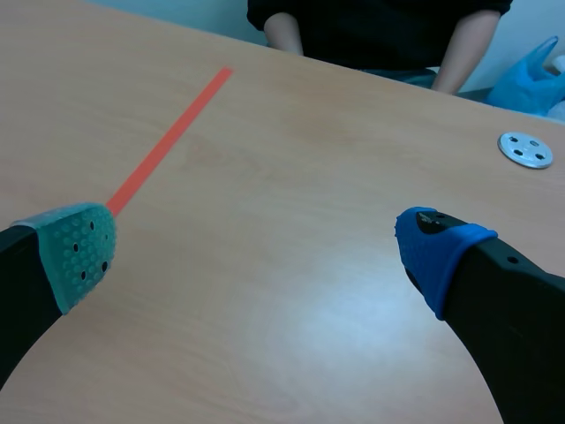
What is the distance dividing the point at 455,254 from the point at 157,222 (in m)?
0.337

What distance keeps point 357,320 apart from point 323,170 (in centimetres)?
19.5

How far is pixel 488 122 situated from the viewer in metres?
0.546

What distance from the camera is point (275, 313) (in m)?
0.326

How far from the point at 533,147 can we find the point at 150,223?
549 millimetres

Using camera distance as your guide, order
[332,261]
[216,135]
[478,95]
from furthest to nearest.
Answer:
[478,95] → [216,135] → [332,261]

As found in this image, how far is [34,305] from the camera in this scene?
0.279 feet

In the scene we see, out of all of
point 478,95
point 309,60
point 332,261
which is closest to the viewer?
point 332,261

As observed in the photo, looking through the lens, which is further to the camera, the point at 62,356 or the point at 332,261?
the point at 332,261

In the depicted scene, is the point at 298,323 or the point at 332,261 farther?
the point at 332,261

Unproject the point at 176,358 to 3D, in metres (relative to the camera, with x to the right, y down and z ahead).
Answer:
(-0.096, 0.127, 0.294)

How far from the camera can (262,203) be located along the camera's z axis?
1.319ft

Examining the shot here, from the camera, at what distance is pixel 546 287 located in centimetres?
6.6

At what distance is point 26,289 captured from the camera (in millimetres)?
82

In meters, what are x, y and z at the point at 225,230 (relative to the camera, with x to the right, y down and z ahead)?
(-0.068, 0.022, 0.375)

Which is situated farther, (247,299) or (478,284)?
(247,299)

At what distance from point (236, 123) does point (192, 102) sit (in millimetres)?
79

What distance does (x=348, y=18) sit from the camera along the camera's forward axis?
0.749m

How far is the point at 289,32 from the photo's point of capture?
31.57 inches

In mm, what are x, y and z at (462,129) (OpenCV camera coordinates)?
(268, -124, 527)

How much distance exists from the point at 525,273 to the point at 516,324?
12 mm

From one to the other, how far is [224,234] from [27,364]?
0.200 metres

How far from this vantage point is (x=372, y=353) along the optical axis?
312 millimetres
